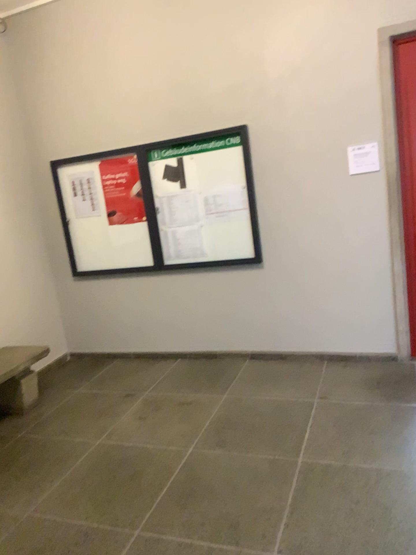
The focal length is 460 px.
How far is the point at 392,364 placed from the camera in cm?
358

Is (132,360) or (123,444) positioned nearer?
(123,444)

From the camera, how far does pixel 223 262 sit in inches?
158

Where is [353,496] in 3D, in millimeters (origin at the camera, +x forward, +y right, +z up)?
(2252, 717, -1103)

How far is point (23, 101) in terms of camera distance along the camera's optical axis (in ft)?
14.1

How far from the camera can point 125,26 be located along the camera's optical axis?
3887 millimetres

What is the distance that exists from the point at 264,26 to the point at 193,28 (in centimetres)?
59

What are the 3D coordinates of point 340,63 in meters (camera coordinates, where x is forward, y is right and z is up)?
(3.35, 0.97, 1.52)

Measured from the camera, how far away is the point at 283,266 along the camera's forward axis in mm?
3842

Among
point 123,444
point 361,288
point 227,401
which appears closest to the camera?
point 123,444

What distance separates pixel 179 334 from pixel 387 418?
2.03 m

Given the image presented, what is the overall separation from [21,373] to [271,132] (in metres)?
2.72

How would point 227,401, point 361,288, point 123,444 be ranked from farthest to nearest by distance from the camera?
point 361,288
point 227,401
point 123,444

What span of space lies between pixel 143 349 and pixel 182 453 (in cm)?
178

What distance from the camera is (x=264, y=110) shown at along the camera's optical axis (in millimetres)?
3611

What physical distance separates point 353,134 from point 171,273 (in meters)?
1.92

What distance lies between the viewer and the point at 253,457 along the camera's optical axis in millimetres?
2662

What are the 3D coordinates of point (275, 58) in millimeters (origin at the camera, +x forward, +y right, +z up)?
(3504, 520, 1624)

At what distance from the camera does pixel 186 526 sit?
221 cm

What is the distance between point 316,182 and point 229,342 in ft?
5.23

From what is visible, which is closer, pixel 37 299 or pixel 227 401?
pixel 227 401

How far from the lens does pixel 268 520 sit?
218 centimetres

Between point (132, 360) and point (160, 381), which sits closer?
point (160, 381)
